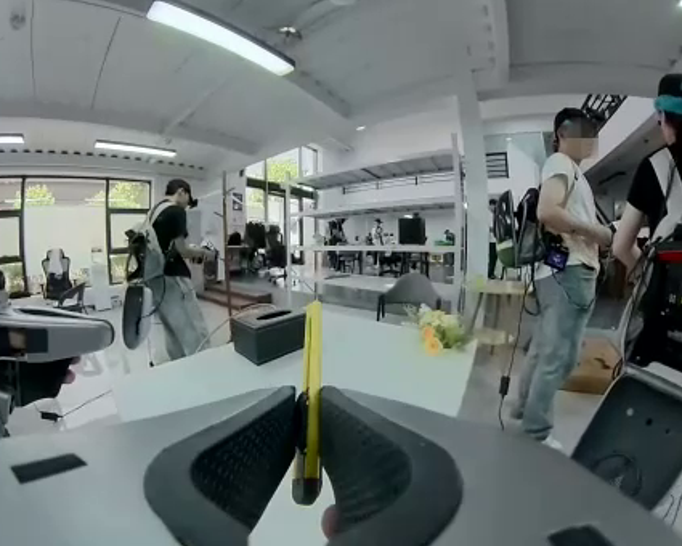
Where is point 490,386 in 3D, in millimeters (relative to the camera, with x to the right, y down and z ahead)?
(1195, 881, 1693)

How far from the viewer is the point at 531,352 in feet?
3.79

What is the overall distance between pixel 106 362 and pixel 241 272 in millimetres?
4155

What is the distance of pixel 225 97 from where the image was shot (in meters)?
2.35

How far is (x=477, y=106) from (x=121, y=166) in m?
5.82

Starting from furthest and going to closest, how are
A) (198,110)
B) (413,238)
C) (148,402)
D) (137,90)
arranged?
(413,238), (198,110), (137,90), (148,402)

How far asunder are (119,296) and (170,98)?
12.195ft

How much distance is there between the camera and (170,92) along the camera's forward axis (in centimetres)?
198.4

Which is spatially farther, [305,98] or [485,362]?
[305,98]

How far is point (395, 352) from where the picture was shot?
632mm

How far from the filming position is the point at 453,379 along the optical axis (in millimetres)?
483

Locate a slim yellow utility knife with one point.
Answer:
(310, 391)

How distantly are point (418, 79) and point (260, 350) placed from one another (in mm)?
3065

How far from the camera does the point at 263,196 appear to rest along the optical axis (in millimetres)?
5978

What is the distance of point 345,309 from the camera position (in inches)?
130.08

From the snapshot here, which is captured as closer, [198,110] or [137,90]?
[137,90]

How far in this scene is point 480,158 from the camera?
7.069ft

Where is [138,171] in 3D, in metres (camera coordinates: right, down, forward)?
(-4.014, -2.098, 3.716)
